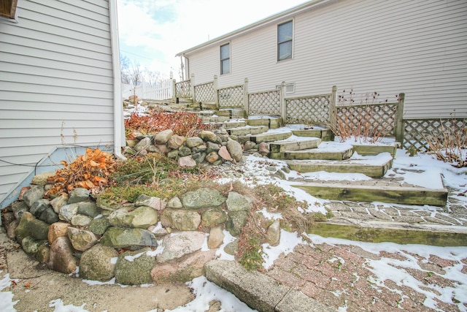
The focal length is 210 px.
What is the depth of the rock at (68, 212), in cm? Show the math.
Endpoints: (58, 212), (77, 212)
Real size ≈ 20.1 cm
Size in pixels = 77 − 58 = 19 px
Depth = focal length × real size ÷ size in pixels = 210 × 20.1 ÷ 19 = 222.2 cm
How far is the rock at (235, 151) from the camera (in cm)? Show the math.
Endpoints: (229, 138), (240, 160)
Real size ≈ 40.8 cm
Size in pixels = √((240 − 229)² + (160 − 138)²) = 25 px
Depth = focal length × real size ÷ size in pixels = 210 × 40.8 ÷ 25 = 342.7 cm
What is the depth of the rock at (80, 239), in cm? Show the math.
Endpoints: (68, 238), (97, 238)
Real size ≈ 29.1 cm
Size in pixels = 97 − 68 = 29 px
Depth = focal length × real size ÷ size in pixels = 210 × 29.1 ÷ 29 = 210.7 cm
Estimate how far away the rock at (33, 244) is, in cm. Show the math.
Endpoints: (21, 242), (46, 242)
Real size ≈ 27.9 cm
Size in pixels = 46 − 21 = 25 px
Depth = focal length × real size ÷ size in pixels = 210 × 27.9 ÷ 25 = 234.4 cm
